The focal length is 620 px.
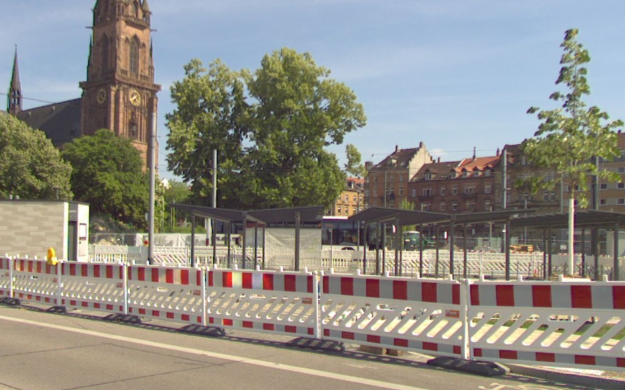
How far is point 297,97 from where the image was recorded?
195ft

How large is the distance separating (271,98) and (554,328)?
2086 inches

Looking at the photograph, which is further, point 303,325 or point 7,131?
point 7,131

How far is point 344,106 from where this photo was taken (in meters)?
61.3

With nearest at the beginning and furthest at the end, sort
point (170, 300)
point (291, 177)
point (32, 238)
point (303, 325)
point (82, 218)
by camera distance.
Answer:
point (303, 325)
point (170, 300)
point (32, 238)
point (82, 218)
point (291, 177)

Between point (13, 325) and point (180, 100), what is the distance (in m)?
53.4

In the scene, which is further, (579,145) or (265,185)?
(265,185)

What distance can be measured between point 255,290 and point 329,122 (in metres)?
51.3

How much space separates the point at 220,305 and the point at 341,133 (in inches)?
1951

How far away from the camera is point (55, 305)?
12.6 m

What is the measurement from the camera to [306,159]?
60071 mm

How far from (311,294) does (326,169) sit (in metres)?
54.1

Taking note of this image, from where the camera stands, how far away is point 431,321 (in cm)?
1279

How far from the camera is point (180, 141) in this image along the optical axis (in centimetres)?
6449

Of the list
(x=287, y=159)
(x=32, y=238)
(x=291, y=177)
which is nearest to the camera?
(x=32, y=238)

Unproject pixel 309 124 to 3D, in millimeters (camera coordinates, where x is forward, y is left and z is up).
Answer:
(61768, 449, 6712)

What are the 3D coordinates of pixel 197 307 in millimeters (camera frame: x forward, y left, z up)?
(14070, 2674, -2521)

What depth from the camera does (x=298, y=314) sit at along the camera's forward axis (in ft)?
43.9

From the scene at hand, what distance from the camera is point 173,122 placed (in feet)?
206

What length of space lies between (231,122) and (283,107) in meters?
8.01

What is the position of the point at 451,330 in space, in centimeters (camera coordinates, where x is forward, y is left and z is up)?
(1112, -238, -231)

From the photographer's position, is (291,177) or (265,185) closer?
(265,185)

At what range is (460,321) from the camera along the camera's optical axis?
1357cm
